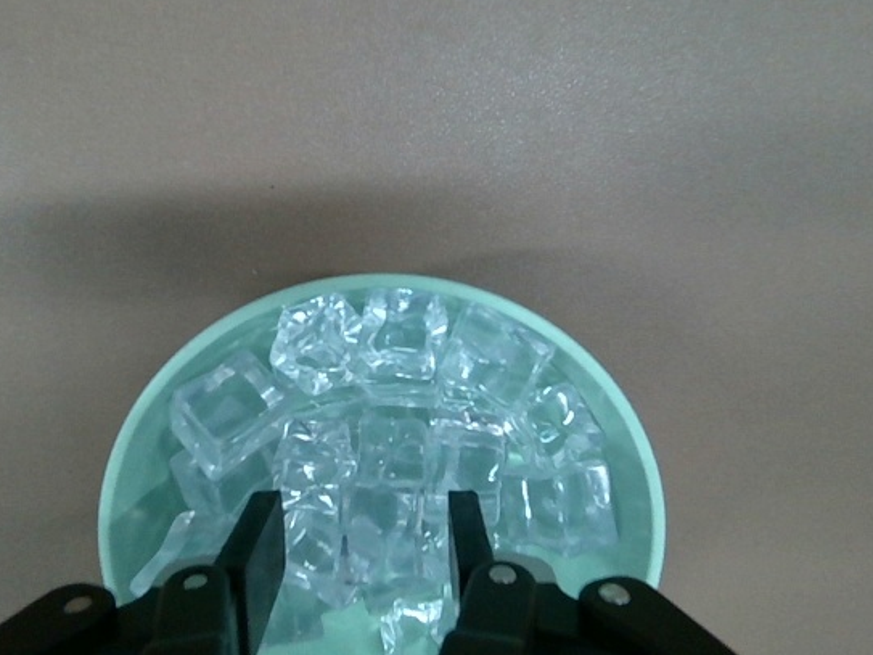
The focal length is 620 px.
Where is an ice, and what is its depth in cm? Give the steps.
Position in the image: (315, 338)
Endpoints: (275, 338), (355, 349)
Apparent size = √((355 - 275)² + (349 - 338)²) = 81 px
True size ≈ 1.9 cm
Depth = focal length · true size / apparent size = 620 · 1.9 / 81 = 14.5 cm
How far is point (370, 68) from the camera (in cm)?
17.6
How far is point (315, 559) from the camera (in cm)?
16.7
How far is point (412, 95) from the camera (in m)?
0.177
